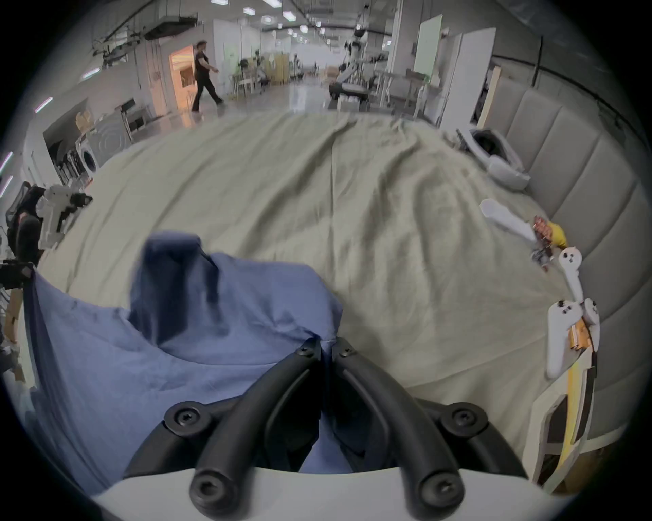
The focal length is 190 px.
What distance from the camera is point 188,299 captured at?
145 mm

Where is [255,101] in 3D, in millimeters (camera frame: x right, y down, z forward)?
(-1476, -3336, 2964)

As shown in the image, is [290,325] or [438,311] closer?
[290,325]

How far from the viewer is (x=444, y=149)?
398 mm

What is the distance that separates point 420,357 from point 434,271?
0.09 metres

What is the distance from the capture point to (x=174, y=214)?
21.2cm

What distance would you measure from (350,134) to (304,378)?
1.508 ft

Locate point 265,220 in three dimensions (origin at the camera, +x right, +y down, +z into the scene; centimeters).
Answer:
(-6.8, -4.5, 20.9)

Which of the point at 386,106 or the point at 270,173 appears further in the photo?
the point at 386,106

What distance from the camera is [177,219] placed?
0.21 m

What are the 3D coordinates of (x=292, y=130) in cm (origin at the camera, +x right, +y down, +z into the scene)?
(-7.8, -30.3, 37.8)

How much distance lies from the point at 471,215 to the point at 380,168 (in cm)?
16.8

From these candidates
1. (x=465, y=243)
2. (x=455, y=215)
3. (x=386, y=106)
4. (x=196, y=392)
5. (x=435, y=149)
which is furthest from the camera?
(x=386, y=106)

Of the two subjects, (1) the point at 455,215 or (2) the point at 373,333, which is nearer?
(2) the point at 373,333

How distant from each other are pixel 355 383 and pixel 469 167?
20.68 inches

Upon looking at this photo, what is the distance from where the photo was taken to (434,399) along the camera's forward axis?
116 millimetres

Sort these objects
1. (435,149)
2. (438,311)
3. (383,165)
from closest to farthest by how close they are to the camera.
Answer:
(438,311) < (383,165) < (435,149)

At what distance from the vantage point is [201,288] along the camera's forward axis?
149 mm

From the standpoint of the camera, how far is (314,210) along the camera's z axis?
222 millimetres

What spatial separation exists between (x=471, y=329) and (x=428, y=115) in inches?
154.44

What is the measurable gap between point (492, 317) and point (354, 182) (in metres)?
0.25

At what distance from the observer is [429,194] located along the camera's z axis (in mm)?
261

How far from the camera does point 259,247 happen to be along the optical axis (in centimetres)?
18.8
